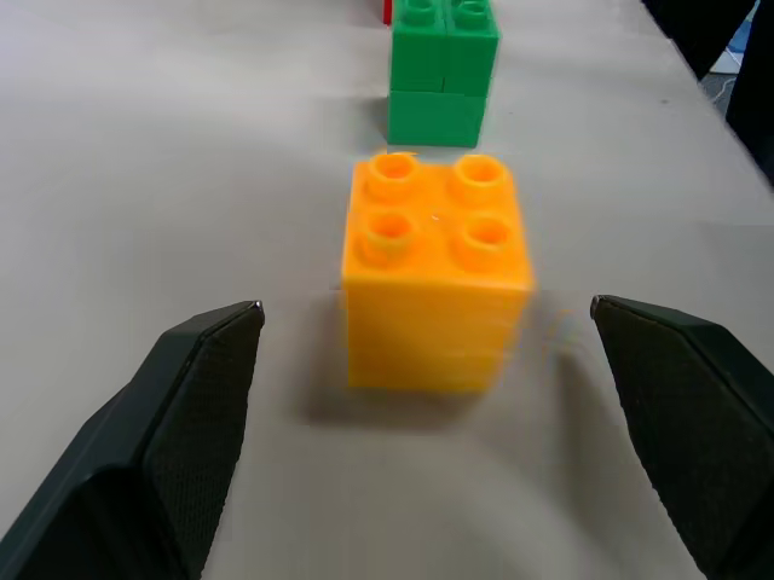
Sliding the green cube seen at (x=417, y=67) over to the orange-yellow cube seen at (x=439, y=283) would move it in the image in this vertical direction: down.
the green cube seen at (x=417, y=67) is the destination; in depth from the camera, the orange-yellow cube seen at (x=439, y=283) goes farther
